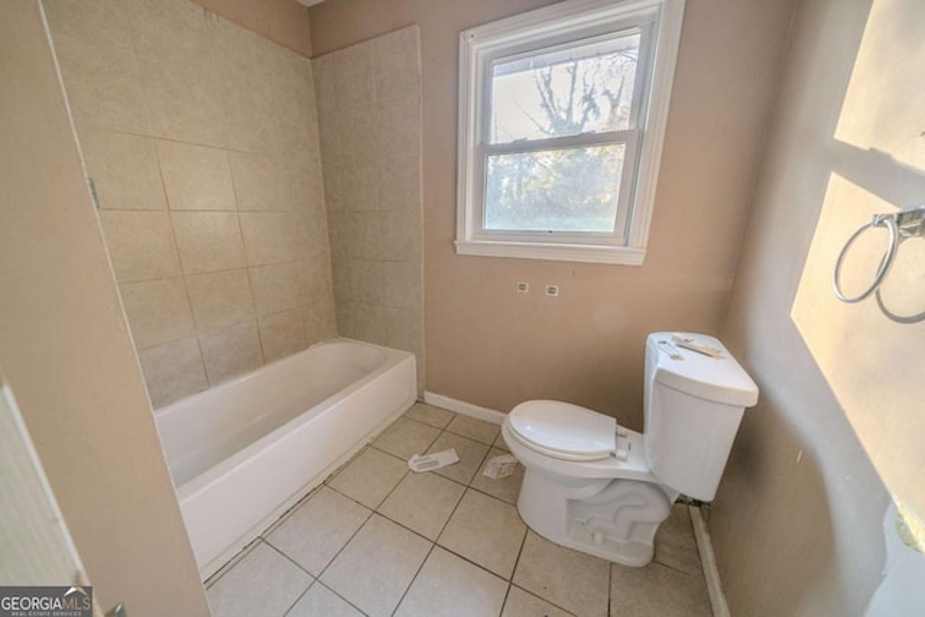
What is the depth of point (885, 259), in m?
0.576
